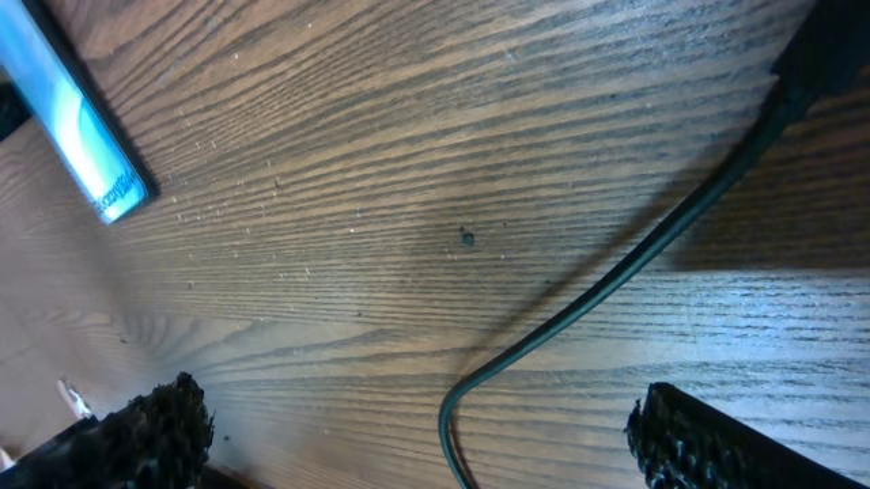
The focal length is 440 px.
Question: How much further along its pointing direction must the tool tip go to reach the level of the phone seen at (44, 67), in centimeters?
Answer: I'd say 17.3cm.

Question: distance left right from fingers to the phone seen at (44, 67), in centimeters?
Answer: 20.4cm to the left to line up with the phone seen at (44, 67).

